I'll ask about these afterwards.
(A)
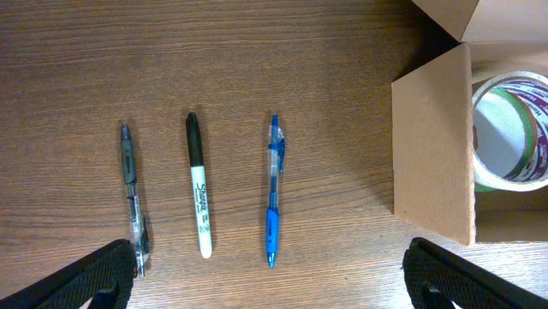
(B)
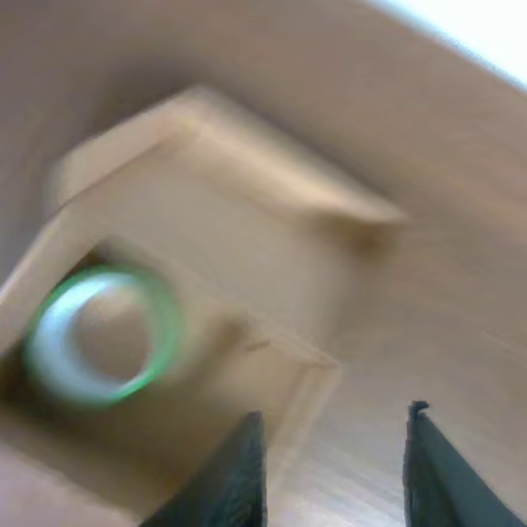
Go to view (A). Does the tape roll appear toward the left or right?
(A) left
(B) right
(B) right
